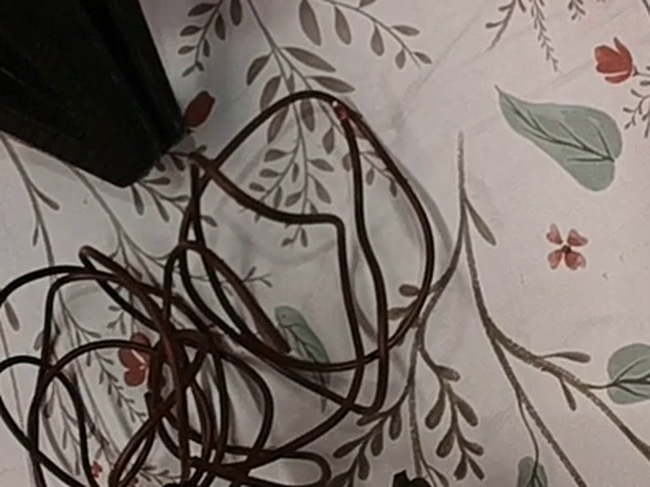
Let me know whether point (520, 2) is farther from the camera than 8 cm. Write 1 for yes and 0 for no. 1
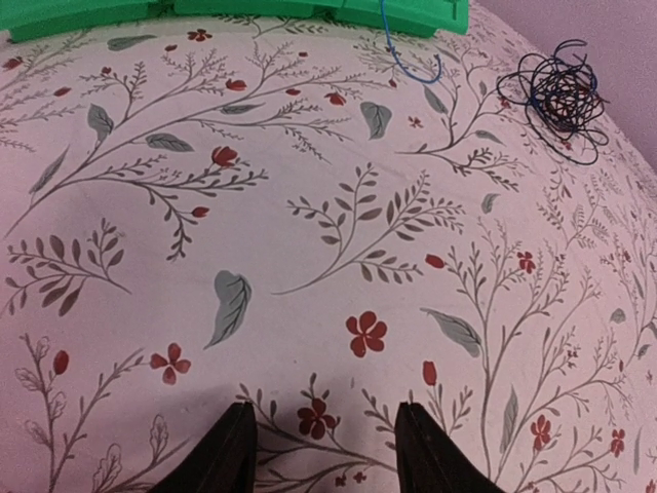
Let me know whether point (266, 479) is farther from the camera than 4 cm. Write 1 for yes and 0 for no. 1
